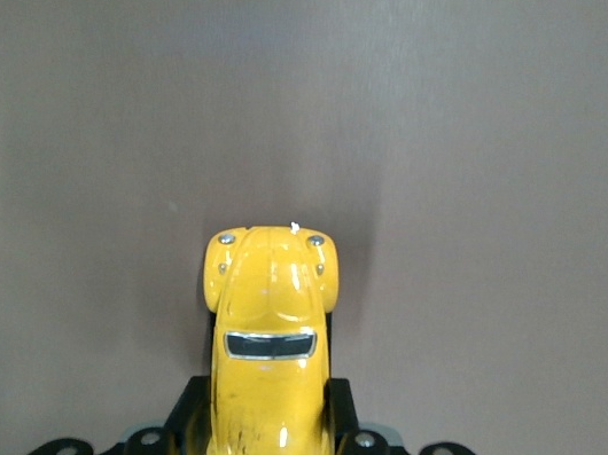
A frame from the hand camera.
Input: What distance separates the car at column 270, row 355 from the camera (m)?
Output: 0.136 metres
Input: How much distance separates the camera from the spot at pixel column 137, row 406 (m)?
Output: 0.168 metres
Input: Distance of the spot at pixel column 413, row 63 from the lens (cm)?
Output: 17.2 centimetres
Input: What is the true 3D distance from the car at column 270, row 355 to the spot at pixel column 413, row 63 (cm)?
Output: 12.1 centimetres
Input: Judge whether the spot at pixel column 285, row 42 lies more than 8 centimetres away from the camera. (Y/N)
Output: Y
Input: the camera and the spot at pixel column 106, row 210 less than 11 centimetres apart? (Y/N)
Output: N
